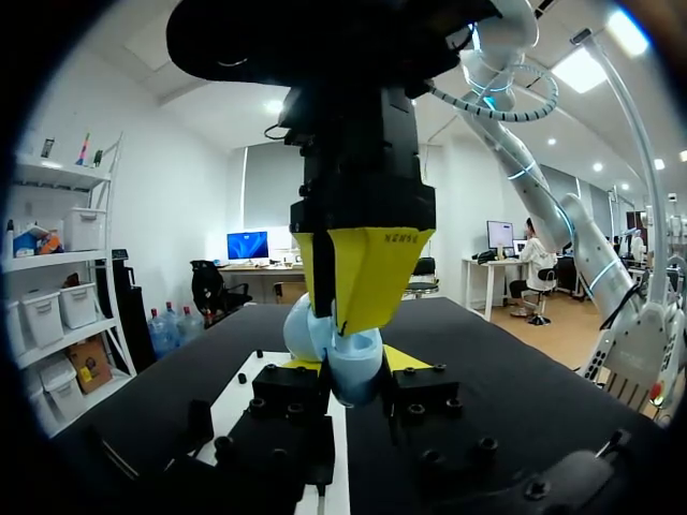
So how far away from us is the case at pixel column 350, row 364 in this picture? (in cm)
Roughly 8.1 centimetres
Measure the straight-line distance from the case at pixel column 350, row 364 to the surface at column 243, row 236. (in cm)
Roughly 286.4 centimetres
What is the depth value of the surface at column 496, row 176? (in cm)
Roughly 256.0 centimetres
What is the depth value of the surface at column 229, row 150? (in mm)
Roughly 2710 millimetres
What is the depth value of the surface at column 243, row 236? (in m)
Roughly 2.566 metres
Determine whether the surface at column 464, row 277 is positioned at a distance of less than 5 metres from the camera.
Yes
